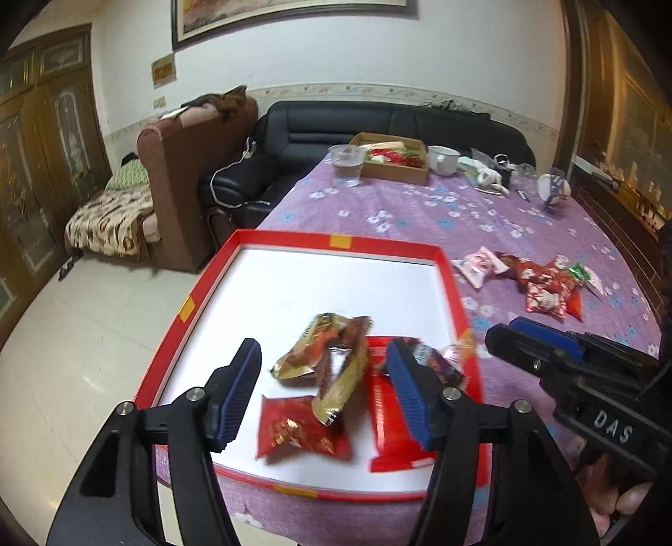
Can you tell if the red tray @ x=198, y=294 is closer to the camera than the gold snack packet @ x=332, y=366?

No

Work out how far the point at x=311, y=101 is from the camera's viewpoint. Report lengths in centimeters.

145.8 cm

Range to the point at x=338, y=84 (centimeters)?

142.6 cm

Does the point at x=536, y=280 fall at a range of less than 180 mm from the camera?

No

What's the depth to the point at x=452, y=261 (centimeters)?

31.8 cm

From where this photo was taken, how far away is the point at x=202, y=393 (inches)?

2.9 in

